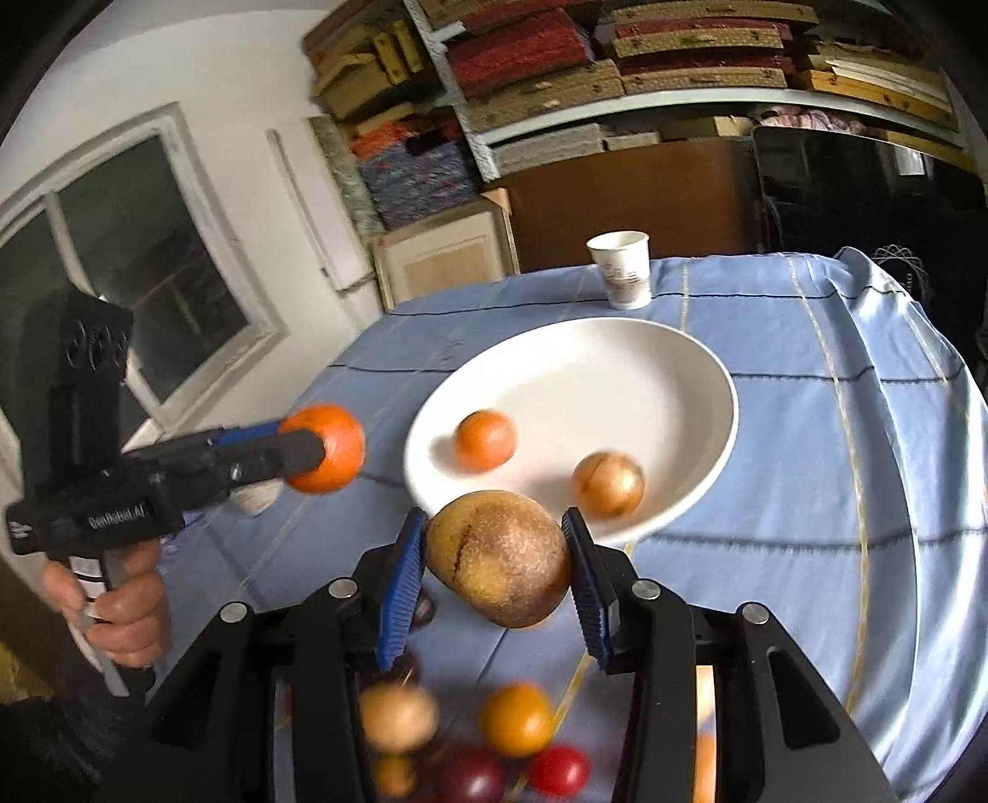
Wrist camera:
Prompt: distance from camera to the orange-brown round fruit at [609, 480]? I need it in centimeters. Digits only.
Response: 20.9

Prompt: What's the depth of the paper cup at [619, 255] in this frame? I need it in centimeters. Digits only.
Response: 38.1

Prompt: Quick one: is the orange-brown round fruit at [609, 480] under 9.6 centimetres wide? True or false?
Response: True

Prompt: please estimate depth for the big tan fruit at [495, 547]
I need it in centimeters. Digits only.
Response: 9.3

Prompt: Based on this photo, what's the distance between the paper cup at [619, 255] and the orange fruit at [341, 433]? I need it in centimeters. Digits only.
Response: 35.8

